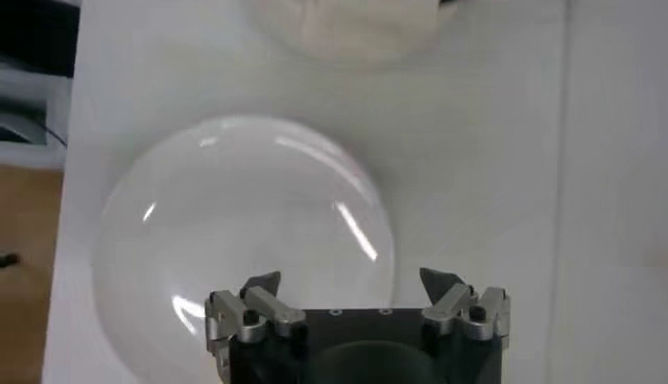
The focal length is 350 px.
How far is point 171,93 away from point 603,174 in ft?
1.836

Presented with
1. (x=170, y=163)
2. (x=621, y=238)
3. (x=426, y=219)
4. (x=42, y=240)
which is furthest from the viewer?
(x=42, y=240)

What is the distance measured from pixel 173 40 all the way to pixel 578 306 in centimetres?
59.7

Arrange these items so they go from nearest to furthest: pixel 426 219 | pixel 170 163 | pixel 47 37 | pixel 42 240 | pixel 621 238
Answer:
pixel 170 163, pixel 426 219, pixel 621 238, pixel 47 37, pixel 42 240

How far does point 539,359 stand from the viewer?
450 millimetres

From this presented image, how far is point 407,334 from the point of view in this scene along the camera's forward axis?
149mm

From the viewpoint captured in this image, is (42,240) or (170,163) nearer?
(170,163)

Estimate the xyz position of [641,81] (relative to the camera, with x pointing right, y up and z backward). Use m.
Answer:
(0.428, 0.164, -0.479)

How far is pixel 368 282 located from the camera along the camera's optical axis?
0.394 meters

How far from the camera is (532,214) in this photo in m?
0.448

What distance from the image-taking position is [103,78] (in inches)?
14.32

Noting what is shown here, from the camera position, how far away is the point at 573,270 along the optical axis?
0.451 metres

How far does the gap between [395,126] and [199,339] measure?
1.078ft

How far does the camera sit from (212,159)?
14.51 inches

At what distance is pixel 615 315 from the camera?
1.506ft

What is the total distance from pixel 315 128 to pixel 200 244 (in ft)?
0.598

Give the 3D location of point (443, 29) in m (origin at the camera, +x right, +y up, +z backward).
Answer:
(0.135, 0.214, -0.433)

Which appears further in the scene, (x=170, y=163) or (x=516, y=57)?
(x=516, y=57)

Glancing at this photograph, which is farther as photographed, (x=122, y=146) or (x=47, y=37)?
(x=47, y=37)

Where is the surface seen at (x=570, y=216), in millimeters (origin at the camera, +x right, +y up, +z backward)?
(311, -24, -454)

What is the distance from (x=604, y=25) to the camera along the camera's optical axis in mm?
472

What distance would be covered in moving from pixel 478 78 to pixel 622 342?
0.405m

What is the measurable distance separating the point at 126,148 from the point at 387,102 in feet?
0.981
